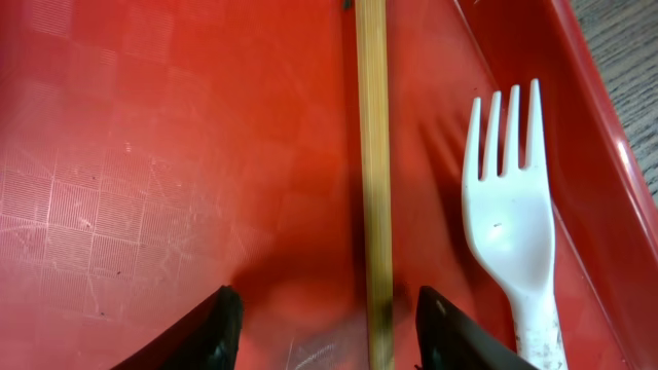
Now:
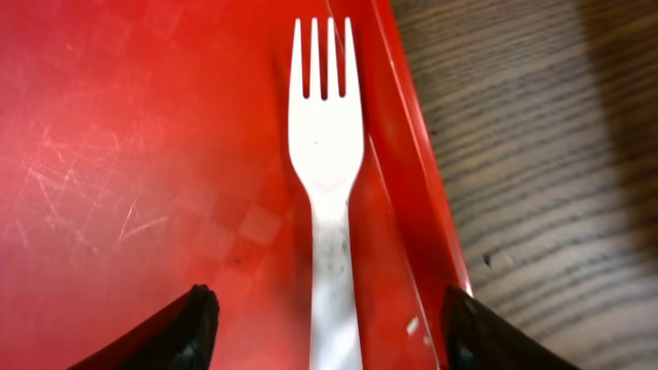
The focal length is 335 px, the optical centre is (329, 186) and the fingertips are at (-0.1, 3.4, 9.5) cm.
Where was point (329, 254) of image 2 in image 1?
[544, 353]
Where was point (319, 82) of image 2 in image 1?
[496, 157]
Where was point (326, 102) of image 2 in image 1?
[505, 178]
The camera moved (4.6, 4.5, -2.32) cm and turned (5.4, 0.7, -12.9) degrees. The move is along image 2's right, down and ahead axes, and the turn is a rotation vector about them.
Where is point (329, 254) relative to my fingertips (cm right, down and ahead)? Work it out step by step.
Same point in image 1: (544, 353)
Lens distortion: small
With the camera's turn undone = (544, 353) rotated by (-5.4, -0.7, 12.9) degrees = (503, 440)
Disparity in y = 440 - 254 = 186 px
Pixels from centre = 440 - 186 = 254 px
Depth = (focal length · move down - pixels from centre · move ahead) / disparity = (335 · 4.5 - 254 · (-2.32)) / 186 = (1507.5 - (-589.28)) / 186 = 2096.78 / 186 = 11.3 cm
Right of the camera = (x - centre x) · depth / focal length = (329 - 329) · 11.3 / 335 = 0.0 cm
Down from the camera = (y - centre y) · depth / focal length = (254 - 186) · 11.3 / 335 = 2.3 cm
From the fingertips = (right, down, depth) - fingertips = (0.0, 2.3, 11.3) - (-0.1, 3.4, 9.5) = (0.1, -1.1, 1.8) cm
Between the fingers? no
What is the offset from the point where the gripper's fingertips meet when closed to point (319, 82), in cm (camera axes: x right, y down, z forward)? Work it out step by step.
Same point in image 1: (496, 157)
Lens distortion: small
With the camera's turn undone = (496, 157) rotated by (-5.4, -0.7, 12.9) degrees = (490, 226)
Disparity in x = 490 - 319 = 171 px
Pixels from centre = 490 - 329 = 161 px
Depth = (focal length · move right - pixels from centre · move ahead) / disparity = (335 · 4.6 - 161 · (-2.32)) / 171 = (1541 - (-373.52)) / 171 = 1914.52 / 171 = 11.2 cm
Right of the camera = (x - centre x) · depth / focal length = (319 - 329) · 11.2 / 335 = -0.3 cm
Down from the camera = (y - centre y) · depth / focal length = (82 - 186) · 11.2 / 335 = -3.5 cm
From the fingertips = (right, down, depth) - fingertips = (-0.3, -3.5, 11.2) - (-0.1, 3.4, 9.5) = (-0.2, -6.9, 1.7) cm
Between the fingers? no
